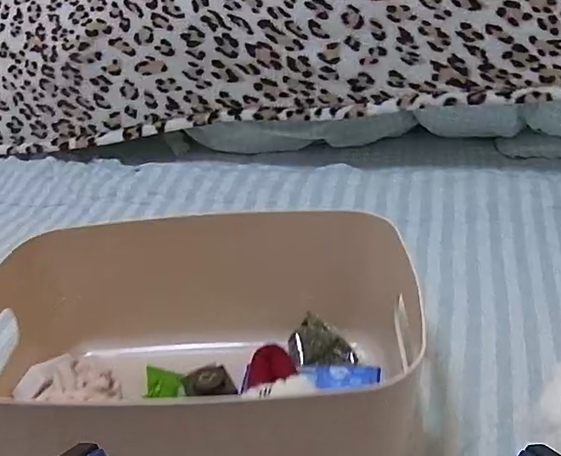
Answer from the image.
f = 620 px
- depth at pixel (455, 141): 870mm
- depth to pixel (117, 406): 305mm
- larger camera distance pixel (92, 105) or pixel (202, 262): pixel (92, 105)
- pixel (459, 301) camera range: 548mm
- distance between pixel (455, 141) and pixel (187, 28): 397mm
